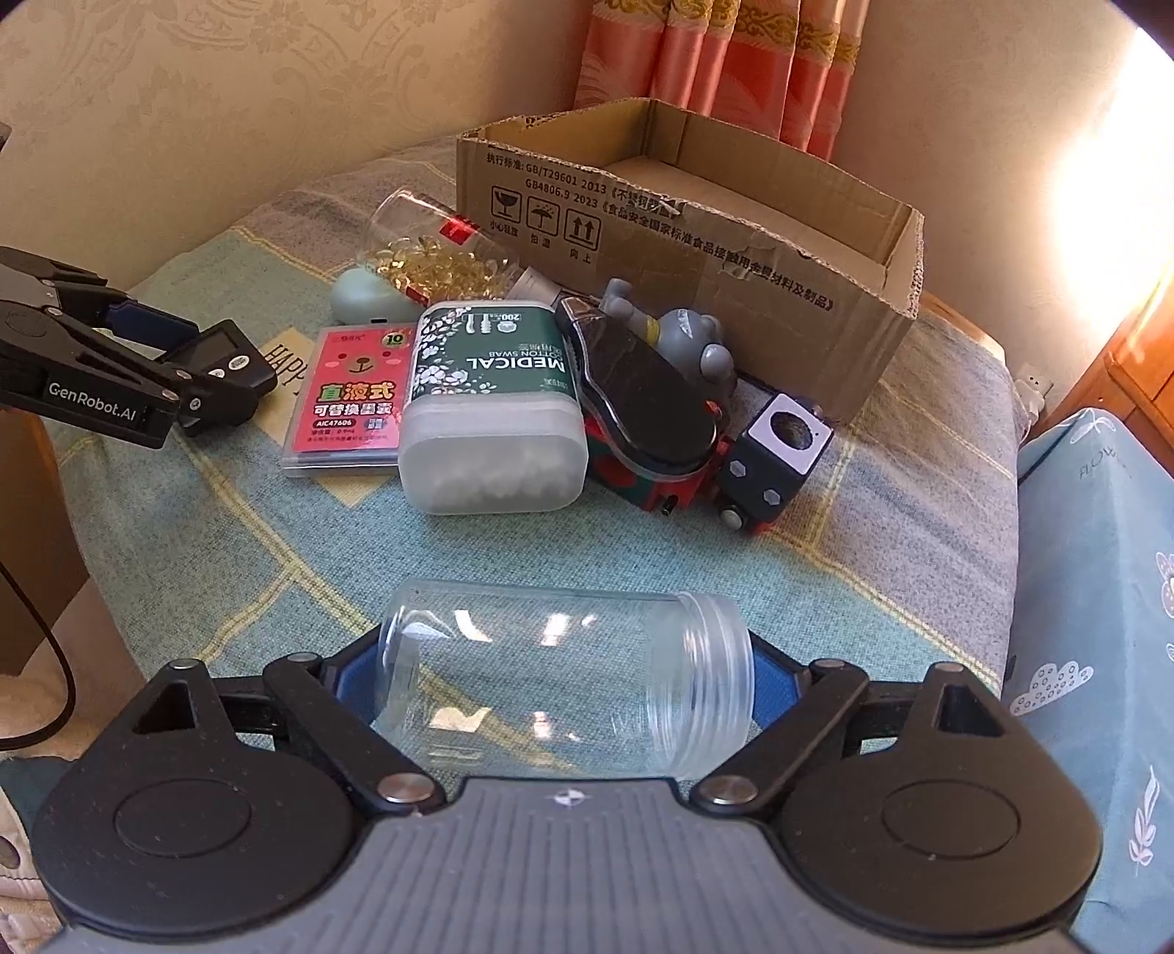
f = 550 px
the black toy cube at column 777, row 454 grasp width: 2.8 centimetres
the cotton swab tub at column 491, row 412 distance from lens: 17.5 centimetres
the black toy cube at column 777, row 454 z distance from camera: 17.3 centimetres
